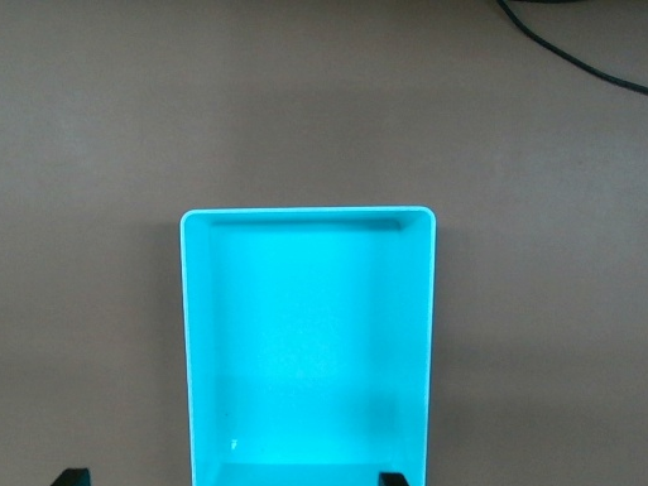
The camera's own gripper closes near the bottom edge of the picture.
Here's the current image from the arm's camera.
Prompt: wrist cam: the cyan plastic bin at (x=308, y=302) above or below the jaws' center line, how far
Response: Up by 1.6 cm

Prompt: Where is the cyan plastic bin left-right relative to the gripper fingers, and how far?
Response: Right by 5.9 cm

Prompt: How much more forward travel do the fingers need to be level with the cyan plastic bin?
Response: 40.9 cm

